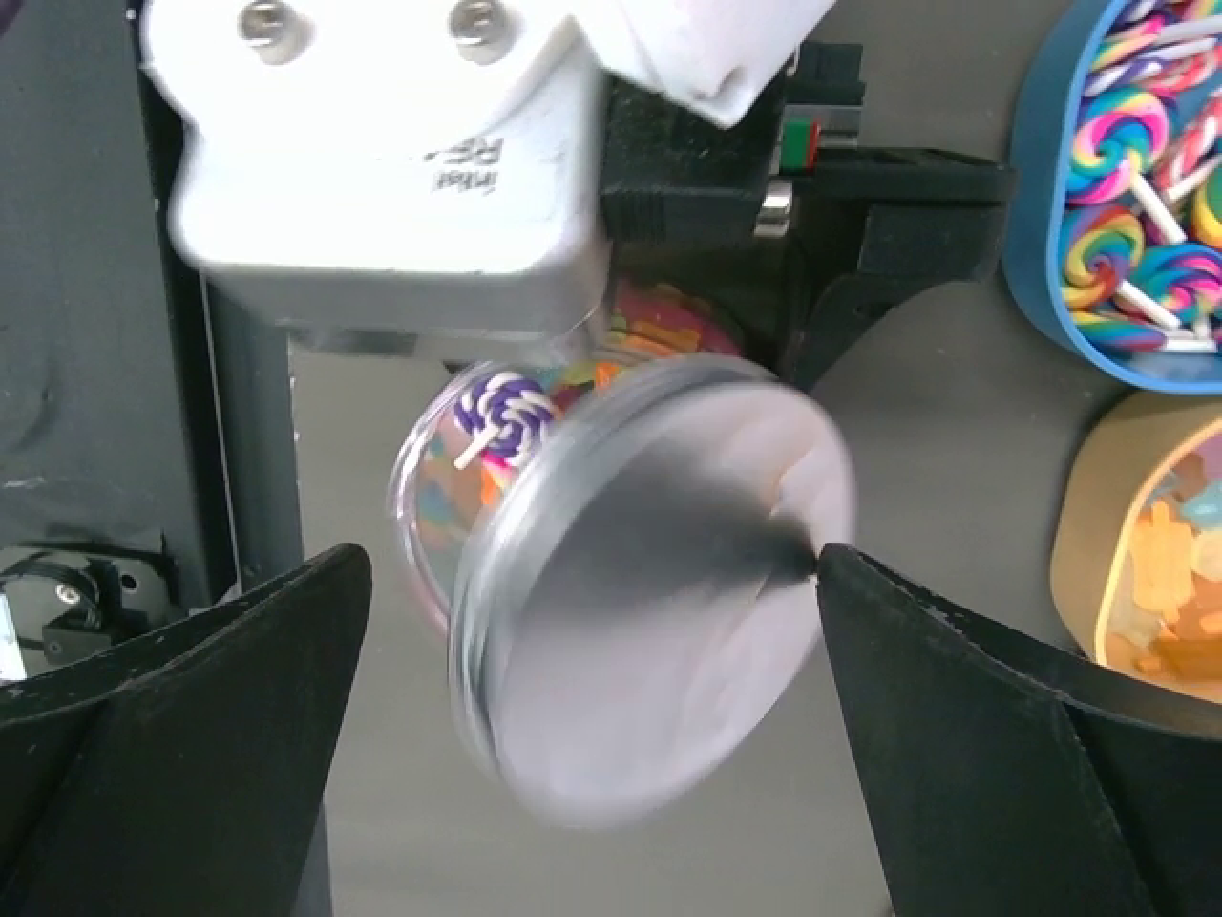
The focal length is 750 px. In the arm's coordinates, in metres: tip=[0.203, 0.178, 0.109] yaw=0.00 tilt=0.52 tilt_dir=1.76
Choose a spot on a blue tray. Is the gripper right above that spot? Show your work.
Blue tray: pixel (1045, 119)
Going straight down, the gripper lands at: (592, 566)
Gap right in the picture ~ 0.097 m
Gap up in the picture ~ 0.087 m
Picture right, in the arm's axes = (cos(yaw), sin(yaw)) = (cos(0.00), sin(0.00)) = (1.000, 0.000)
Picture up, in the arm's axes = (-sin(yaw), cos(yaw)) = (0.000, 1.000)
Move = gap right * picture right + gap up * picture up = 0.097 * (1.000, 0.000) + 0.087 * (0.000, 1.000) = (0.097, 0.087) m
New position = tip + move = (0.203, 0.178) + (0.097, 0.087) = (0.300, 0.265) m
Distance to move = sqrt(0.097**2 + 0.087**2) = 0.130 m
Lined up (within 0.02 m)? 0.130 >= 0.02, so no
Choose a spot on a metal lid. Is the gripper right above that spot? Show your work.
Metal lid: pixel (634, 621)
Going straight down, the gripper lands at: (592, 566)
Gap right in the picture ~ 0.010 m
Gap up in the picture ~ -0.003 m
Picture right, in the arm's axes = (cos(yaw), sin(yaw)) = (cos(0.00), sin(0.00)) = (1.000, 0.000)
Picture up, in the arm's axes = (-sin(yaw), cos(yaw)) = (0.000, 1.000)
Move = gap right * picture right + gap up * picture up = 0.010 * (1.000, 0.000) + (-0.003) * (0.000, 1.000) = (0.010, -0.003) m
New position = tip + move = (0.203, 0.178) + (0.010, -0.003) = (0.213, 0.175) m
Distance to move = sqrt(0.010**2 + (-0.003)**2) = 0.010 m
Lined up (within 0.02 m)? 0.010 < 0.02, so yes
